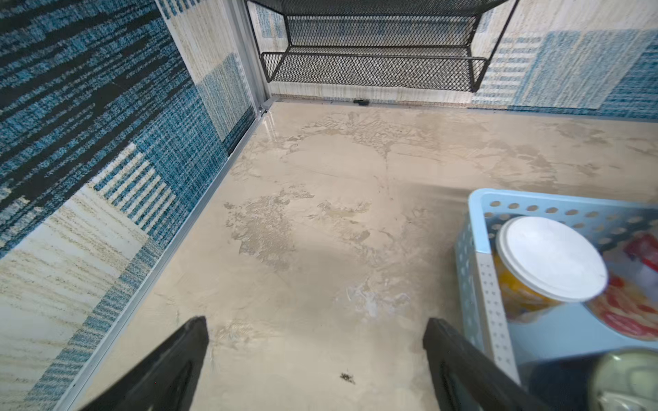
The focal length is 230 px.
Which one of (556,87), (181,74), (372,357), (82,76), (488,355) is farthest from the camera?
(556,87)

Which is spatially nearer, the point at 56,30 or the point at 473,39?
the point at 56,30

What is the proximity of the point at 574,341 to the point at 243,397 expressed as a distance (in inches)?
11.69

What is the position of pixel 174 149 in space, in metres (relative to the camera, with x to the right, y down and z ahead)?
(-0.229, -0.075, 0.361)

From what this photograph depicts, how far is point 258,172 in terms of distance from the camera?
37.8cm

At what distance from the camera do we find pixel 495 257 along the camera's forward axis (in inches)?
7.69

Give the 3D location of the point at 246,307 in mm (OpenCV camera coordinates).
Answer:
(-81, 110, 253)

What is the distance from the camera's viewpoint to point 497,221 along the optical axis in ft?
0.73

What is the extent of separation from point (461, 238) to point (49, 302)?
1.454ft

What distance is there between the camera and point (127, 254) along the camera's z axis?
1.034 ft

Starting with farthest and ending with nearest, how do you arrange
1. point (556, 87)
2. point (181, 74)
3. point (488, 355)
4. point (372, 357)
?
1. point (556, 87)
2. point (181, 74)
3. point (372, 357)
4. point (488, 355)

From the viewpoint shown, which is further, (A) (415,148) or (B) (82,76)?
(A) (415,148)

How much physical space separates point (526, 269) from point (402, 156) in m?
0.22

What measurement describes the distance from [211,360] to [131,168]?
0.811ft

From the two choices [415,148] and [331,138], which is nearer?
[415,148]

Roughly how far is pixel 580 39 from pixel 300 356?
1.828 ft

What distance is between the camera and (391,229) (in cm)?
29.0

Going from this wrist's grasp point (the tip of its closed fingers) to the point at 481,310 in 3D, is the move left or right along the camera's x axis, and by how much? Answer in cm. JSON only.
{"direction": "right", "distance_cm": 11.3}

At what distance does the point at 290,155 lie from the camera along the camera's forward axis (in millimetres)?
394

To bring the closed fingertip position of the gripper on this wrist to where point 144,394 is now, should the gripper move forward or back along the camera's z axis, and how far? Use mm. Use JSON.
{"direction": "back", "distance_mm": 34}

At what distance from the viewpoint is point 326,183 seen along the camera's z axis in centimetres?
34.8

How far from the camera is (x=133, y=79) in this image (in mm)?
292

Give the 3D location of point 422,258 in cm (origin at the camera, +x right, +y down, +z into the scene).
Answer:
(11.7, 6.3, 26.3)

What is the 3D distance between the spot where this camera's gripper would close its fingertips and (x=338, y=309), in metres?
0.16

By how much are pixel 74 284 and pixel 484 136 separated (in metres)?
0.59

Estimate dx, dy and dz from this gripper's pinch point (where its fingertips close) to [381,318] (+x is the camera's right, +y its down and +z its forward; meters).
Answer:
(0.062, 0.062, 0.137)

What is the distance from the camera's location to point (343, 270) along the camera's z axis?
26.6 centimetres
